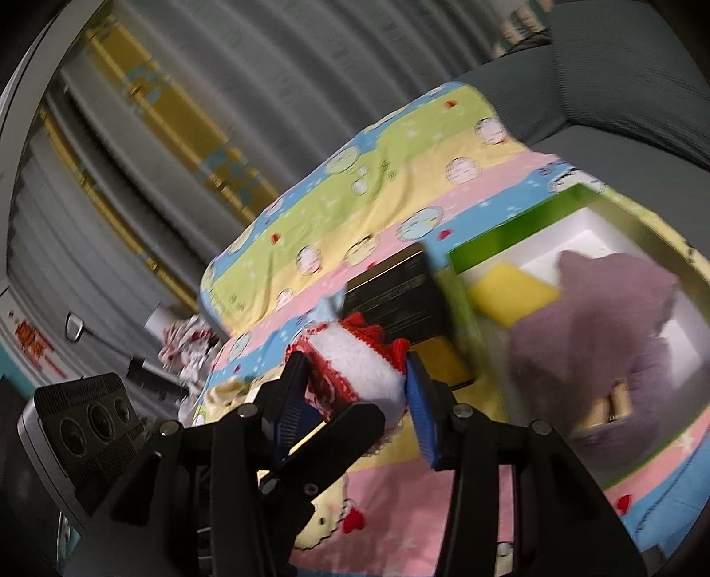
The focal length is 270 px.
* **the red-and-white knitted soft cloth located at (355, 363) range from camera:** 111 millimeters
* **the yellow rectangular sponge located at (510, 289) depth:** 248 millimeters
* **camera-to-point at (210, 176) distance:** 929 millimeters
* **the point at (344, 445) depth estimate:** 82 millimeters
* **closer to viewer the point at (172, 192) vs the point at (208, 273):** the point at (208, 273)
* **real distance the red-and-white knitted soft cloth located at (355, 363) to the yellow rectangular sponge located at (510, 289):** 211 millimeters
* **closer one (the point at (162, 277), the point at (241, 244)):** the point at (241, 244)
